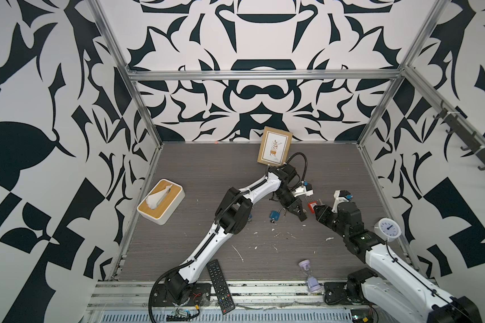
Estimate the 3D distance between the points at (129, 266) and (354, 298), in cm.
82.5
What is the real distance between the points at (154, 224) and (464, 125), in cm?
117.1
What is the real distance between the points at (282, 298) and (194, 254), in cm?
35.5
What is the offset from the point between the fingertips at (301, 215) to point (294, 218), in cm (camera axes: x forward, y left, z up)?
0.0, 3.0, -1.0
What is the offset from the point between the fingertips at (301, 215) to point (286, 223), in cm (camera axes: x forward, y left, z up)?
0.1, 6.6, -3.5
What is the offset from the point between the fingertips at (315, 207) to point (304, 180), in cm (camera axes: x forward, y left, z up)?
5.8, 3.0, 10.7
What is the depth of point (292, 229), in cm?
91.2
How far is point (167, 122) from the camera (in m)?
1.169
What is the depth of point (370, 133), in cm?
120.3
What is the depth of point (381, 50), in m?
0.897
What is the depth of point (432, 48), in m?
0.805
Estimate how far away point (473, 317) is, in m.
0.411
